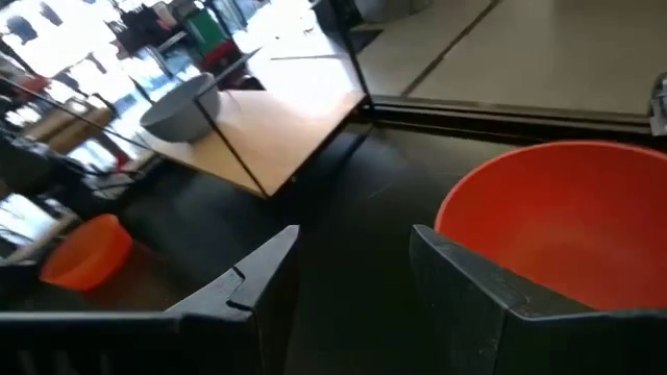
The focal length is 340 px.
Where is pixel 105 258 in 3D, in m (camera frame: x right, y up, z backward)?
(-0.272, -0.085, -0.400)

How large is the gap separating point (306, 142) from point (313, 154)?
1.7cm

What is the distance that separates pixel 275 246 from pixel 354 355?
18.0cm

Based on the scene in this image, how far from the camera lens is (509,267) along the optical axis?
24.1 centimetres

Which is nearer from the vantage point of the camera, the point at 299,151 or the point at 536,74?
the point at 299,151

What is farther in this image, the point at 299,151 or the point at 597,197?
the point at 299,151

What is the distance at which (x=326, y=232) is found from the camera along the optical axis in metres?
0.319

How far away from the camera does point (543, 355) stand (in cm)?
5.0

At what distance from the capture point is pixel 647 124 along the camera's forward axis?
0.900 ft

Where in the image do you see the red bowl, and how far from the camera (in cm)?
(564, 229), 23.5 cm

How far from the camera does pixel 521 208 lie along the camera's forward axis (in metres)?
0.246

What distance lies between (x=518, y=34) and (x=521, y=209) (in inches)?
76.54

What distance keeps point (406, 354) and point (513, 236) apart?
0.378 feet

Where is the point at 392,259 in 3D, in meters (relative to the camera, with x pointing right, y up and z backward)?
(0.049, -0.059, -0.277)

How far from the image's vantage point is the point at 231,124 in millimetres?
448

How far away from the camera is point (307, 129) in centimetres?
40.4

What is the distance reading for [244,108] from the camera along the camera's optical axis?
1.519 feet

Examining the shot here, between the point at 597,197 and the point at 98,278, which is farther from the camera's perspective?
the point at 98,278
